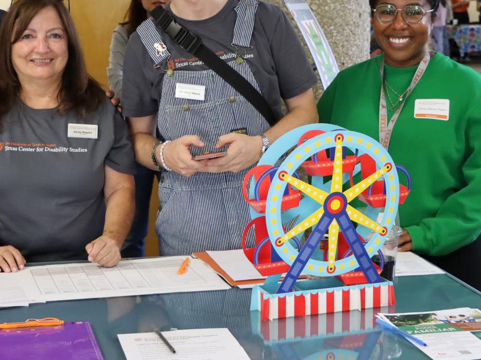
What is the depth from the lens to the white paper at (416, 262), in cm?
206.6
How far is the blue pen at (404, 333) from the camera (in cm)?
164.4
